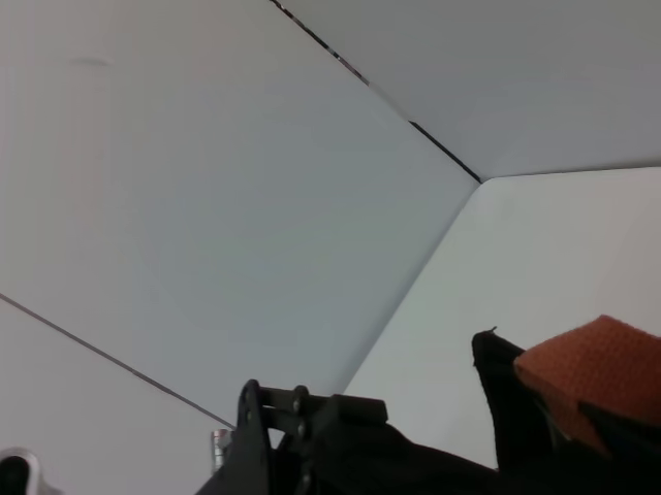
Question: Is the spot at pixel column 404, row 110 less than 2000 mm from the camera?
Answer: yes

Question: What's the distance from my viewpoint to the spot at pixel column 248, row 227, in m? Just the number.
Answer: 0.658

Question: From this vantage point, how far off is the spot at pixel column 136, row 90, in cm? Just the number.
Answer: 60.0

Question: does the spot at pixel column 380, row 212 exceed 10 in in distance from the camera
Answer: yes

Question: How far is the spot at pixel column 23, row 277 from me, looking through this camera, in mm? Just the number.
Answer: 581

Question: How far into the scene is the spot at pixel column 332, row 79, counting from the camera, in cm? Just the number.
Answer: 67.4

